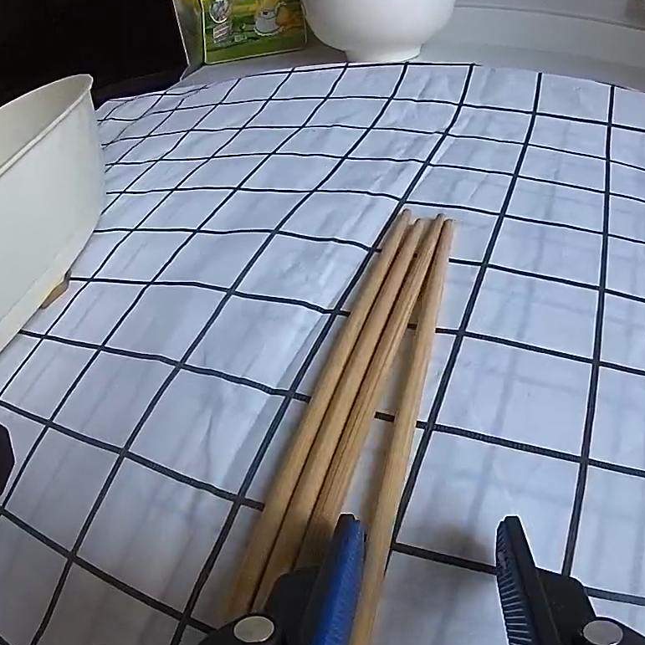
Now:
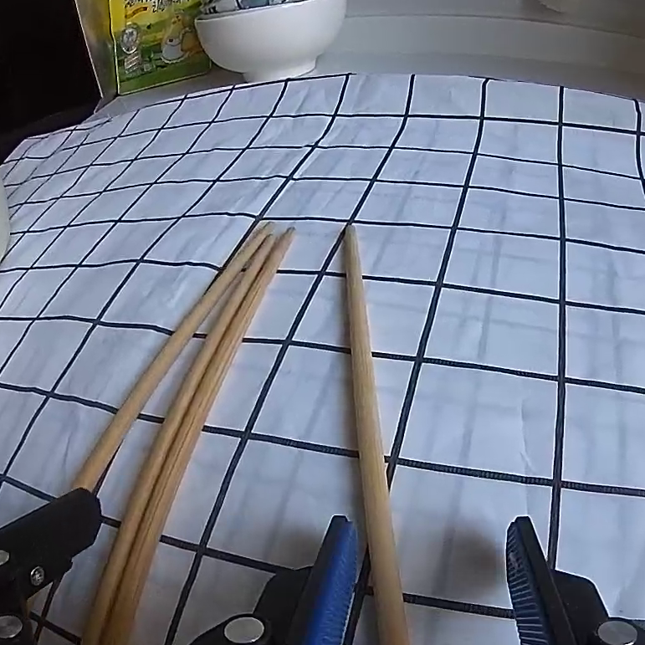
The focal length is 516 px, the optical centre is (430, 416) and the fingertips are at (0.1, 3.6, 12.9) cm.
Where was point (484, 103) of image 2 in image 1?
[612, 109]
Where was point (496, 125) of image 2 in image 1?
[623, 132]
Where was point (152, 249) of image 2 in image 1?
[288, 221]
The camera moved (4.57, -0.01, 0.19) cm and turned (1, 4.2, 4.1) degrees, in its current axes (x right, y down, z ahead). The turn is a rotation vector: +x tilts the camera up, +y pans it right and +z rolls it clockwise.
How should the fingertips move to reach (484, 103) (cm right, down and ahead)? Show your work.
In image 1: (612, 109)
Lens distortion: too large to triangulate
Depth by eye ~ 27.1 cm
Right of the camera ~ 3.3 cm
Down from the camera ~ -19.1 cm
From the fingertips = (right, down, depth) - fingertips = (3.3, -19.1, 27.1) - (0.1, 3.6, 12.9) = (3.2, -22.7, 14.2) cm
Between the fingers? no
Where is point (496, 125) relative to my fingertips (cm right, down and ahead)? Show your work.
In image 1: (623, 132)
Lens distortion: too large to triangulate
Depth by eye ~ 27.1 cm
Right of the camera ~ 4.0 cm
Down from the camera ~ -17.5 cm
From the fingertips = (right, down, depth) - fingertips = (4.0, -17.5, 27.1) - (0.1, 3.6, 12.9) = (3.9, -21.1, 14.2) cm
Between the fingers? no
